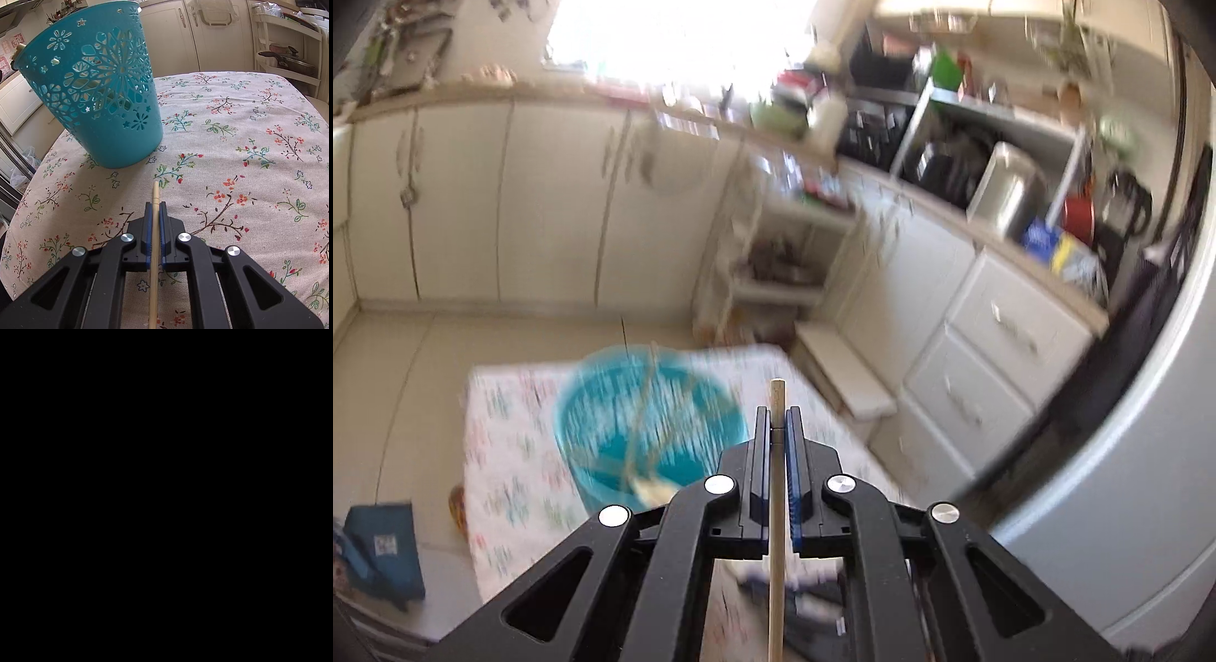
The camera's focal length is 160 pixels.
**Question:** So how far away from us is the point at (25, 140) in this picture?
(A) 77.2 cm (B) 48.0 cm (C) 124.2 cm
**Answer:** A

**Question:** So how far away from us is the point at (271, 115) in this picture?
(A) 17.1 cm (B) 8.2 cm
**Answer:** A

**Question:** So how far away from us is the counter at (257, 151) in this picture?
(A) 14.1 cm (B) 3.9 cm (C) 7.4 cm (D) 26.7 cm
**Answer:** A

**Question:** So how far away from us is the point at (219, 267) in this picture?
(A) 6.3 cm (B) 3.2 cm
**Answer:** A

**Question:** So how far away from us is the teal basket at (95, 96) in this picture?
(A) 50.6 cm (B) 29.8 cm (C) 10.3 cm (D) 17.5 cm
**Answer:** C

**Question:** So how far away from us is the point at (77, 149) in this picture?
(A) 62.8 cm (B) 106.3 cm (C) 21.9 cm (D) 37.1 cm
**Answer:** C

